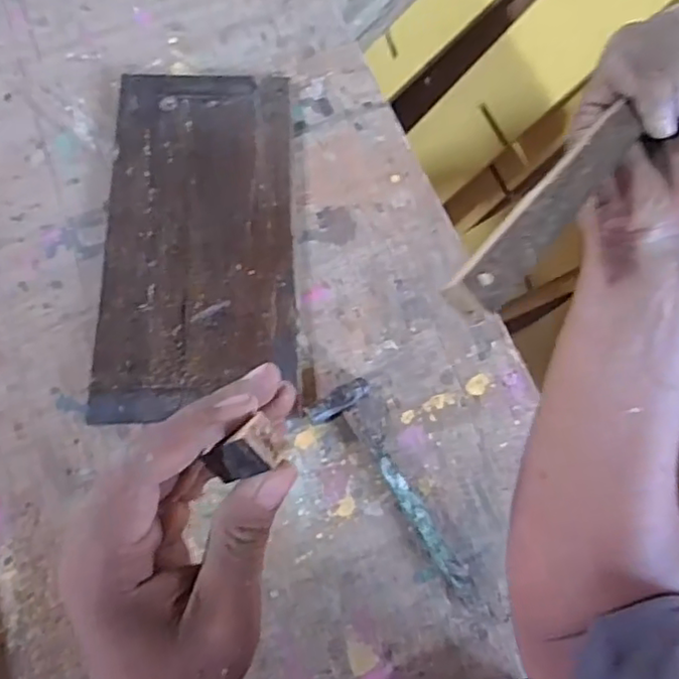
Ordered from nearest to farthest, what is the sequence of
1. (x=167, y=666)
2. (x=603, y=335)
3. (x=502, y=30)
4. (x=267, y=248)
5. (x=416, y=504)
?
(x=167, y=666)
(x=603, y=335)
(x=416, y=504)
(x=267, y=248)
(x=502, y=30)

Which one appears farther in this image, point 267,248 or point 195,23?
point 195,23

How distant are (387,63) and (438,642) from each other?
4.621 feet

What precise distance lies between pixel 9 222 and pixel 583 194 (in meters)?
0.707

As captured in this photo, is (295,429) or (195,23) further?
(195,23)

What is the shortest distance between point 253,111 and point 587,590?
711 mm

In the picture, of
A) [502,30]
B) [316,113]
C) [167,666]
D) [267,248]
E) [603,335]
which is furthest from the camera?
[502,30]

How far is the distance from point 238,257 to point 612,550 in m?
0.532

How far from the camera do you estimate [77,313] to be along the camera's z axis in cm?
74.1

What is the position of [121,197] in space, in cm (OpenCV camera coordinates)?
(-26.9, -17.5, 78.4)

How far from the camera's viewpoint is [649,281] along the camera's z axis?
305mm

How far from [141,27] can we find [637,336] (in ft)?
2.832

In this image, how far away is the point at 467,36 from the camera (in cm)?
150.1

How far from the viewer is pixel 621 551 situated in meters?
0.356

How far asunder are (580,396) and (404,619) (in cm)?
40.5

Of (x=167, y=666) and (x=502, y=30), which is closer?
(x=167, y=666)

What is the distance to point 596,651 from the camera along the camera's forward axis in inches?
13.33

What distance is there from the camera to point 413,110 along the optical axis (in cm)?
159.8

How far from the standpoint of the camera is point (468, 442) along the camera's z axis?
2.325 feet

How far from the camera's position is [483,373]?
74.0 centimetres

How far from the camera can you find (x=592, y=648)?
0.343m

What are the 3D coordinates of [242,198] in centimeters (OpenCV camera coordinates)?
(-12.2, -17.6, 79.4)

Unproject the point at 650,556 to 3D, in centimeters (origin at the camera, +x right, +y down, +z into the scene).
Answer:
(17.7, 12.4, 36.2)
